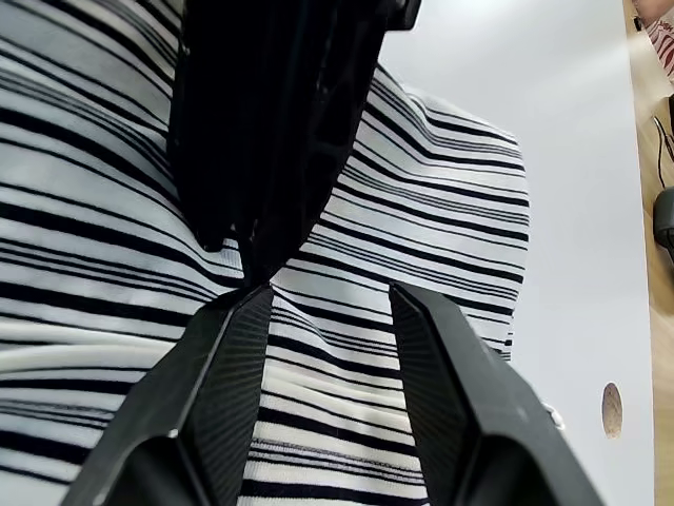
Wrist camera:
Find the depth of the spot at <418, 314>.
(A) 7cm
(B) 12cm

A

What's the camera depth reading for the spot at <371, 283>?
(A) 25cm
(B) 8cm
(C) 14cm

C

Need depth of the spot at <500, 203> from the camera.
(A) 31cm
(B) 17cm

B

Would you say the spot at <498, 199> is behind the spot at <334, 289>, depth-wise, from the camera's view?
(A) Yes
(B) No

A

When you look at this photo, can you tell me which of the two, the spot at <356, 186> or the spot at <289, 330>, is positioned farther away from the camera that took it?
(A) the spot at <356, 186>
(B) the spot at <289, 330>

A

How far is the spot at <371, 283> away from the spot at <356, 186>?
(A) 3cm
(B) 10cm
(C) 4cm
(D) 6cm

C

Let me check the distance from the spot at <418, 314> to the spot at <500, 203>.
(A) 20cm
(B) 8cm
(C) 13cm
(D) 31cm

C

